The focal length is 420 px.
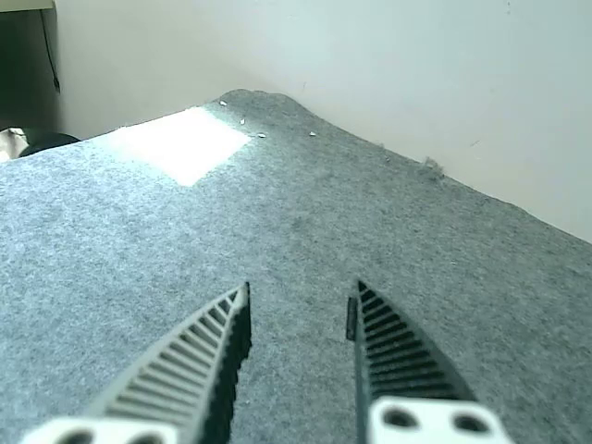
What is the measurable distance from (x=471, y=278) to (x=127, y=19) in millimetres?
740

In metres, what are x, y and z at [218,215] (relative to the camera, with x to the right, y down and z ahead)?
(-0.069, -0.007, 0.378)

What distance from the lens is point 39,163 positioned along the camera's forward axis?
1.348ft

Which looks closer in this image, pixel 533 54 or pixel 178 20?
pixel 533 54

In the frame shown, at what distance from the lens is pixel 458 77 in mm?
440

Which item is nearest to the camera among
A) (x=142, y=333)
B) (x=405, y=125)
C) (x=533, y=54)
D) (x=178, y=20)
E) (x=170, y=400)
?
(x=170, y=400)

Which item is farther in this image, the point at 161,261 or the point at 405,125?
the point at 405,125

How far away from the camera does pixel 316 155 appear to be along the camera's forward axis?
49.1 cm

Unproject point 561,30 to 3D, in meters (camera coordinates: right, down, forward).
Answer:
(0.236, -0.172, 0.368)

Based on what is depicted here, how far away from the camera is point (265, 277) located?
324 millimetres

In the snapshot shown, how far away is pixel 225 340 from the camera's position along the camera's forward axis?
9.8 centimetres

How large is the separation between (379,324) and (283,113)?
0.484 metres

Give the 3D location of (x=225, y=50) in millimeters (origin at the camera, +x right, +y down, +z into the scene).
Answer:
(-106, -263, 636)

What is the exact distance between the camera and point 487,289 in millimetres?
348

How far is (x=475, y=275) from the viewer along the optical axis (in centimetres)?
36.0

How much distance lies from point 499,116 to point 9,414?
18.49 inches

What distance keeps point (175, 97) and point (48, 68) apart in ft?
1.686

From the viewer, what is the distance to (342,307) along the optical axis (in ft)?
1.019

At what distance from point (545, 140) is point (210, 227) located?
336 millimetres

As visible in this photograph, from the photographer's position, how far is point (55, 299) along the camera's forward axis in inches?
11.21

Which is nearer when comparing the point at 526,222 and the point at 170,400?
the point at 170,400

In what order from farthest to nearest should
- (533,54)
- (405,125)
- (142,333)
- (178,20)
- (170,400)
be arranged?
(178,20) > (405,125) > (533,54) > (142,333) > (170,400)

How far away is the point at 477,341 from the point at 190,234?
0.784 ft
